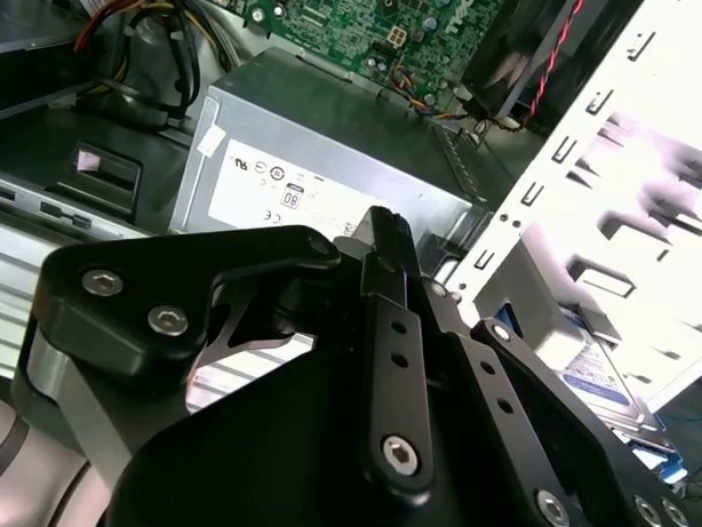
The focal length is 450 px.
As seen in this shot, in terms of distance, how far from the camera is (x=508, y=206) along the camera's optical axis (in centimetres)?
20.0

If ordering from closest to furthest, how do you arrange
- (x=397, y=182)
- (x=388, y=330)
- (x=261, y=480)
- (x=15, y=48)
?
1. (x=261, y=480)
2. (x=388, y=330)
3. (x=397, y=182)
4. (x=15, y=48)

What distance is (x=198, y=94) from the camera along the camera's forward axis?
13.26 inches

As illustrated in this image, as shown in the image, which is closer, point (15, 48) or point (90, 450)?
point (90, 450)

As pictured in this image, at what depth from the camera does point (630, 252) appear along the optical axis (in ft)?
1.303

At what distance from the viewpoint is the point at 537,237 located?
1.289 feet

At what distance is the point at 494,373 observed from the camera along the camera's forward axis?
0.094 meters

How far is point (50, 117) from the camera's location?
1.006 ft

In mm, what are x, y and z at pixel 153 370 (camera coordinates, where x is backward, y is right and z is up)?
(-70, -31, -17)

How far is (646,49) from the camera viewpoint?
0.542 ft

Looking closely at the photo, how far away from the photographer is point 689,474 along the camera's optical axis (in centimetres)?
184.9

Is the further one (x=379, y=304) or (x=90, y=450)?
(x=379, y=304)

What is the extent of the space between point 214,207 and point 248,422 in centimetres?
17.0

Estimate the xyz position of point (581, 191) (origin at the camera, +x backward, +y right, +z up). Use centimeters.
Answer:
(-37.1, 18.9, 5.9)

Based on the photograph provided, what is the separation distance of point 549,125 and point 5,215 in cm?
25.4

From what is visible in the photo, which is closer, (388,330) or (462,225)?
(388,330)

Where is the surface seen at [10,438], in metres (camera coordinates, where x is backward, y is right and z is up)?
(-0.390, -0.298, -0.153)

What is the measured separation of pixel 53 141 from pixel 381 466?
31.3 centimetres

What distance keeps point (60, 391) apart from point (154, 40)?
0.309 meters

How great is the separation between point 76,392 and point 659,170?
420mm

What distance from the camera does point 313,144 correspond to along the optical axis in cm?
20.4

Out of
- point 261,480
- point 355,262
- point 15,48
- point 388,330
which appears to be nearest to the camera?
point 261,480

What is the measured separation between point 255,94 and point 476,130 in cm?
16.5
